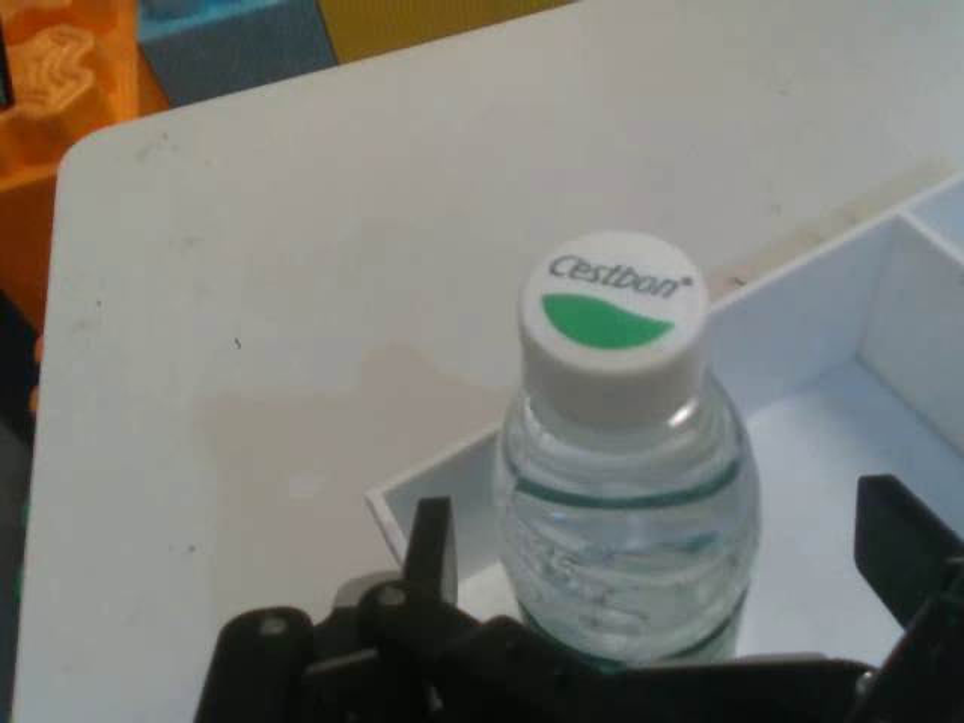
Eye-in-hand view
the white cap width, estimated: 3 centimeters
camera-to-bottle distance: 17 centimeters
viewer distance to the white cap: 15 centimeters
